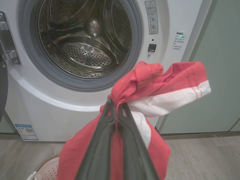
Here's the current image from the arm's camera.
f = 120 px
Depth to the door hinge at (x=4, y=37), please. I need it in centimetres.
30.2 cm from the camera.

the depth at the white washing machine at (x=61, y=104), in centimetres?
Approximately 45.5 cm.

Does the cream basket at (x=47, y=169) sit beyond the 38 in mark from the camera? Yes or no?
no

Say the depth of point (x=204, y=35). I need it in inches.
Depth: 13.3 in.

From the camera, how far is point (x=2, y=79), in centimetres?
Maybe 32.3 cm.

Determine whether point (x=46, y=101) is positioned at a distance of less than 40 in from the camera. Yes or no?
yes

